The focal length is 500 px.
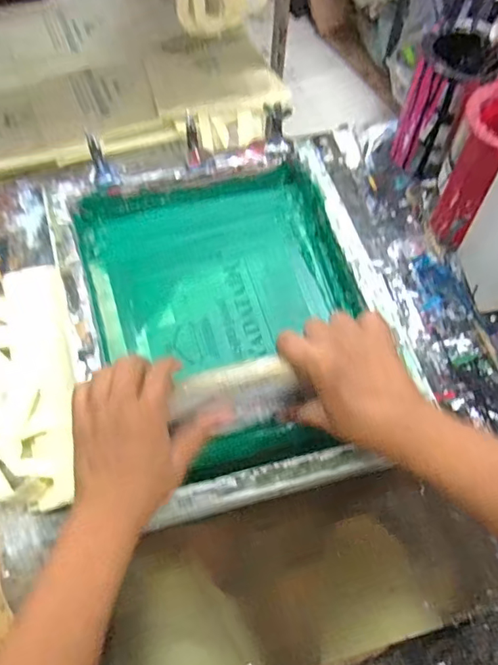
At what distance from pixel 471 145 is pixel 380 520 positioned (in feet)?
1.626

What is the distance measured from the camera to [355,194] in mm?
727

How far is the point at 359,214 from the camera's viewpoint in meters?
0.708

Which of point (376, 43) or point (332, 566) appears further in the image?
point (376, 43)

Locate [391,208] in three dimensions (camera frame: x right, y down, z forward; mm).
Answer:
(197, -164, 716)

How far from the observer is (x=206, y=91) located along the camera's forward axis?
1.336 m

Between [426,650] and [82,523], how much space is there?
335 mm

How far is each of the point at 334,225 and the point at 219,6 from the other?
0.756 meters

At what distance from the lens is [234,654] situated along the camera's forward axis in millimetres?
572

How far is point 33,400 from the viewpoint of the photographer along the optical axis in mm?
538

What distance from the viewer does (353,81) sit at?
92.53 inches

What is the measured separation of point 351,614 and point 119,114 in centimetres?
121.4

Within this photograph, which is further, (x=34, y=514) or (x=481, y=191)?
(x=481, y=191)

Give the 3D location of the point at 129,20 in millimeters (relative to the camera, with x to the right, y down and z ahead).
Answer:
(-313, -808, 1484)

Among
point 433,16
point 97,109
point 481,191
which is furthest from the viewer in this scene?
point 433,16

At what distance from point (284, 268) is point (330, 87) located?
191.9 cm

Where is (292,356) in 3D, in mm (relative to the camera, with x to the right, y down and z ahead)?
(38, 23, 433)

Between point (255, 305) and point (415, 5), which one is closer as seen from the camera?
point (255, 305)

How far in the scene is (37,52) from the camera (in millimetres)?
1477

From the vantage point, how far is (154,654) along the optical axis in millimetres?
538

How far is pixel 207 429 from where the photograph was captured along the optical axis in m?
0.427

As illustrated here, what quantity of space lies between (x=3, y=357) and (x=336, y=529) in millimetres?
502

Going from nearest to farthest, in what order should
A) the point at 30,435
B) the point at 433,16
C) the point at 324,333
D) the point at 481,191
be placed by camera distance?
the point at 324,333
the point at 30,435
the point at 481,191
the point at 433,16
